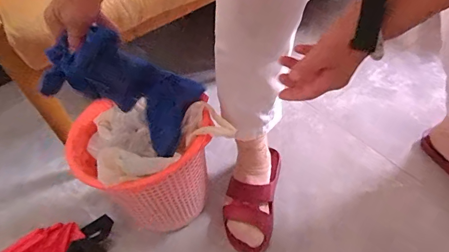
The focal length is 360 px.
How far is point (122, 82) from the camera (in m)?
0.536
